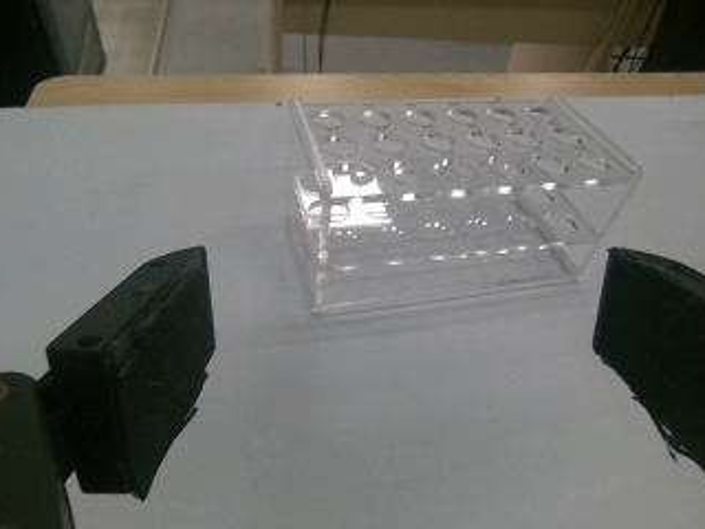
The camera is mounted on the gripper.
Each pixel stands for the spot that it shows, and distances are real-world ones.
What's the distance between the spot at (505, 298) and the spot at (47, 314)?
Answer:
22.5 cm.
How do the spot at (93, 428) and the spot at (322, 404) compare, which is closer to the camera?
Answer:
The spot at (93, 428).
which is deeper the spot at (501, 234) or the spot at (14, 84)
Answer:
The spot at (14, 84).
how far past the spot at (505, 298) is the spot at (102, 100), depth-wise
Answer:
14.4 cm.
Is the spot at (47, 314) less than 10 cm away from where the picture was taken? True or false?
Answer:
False.
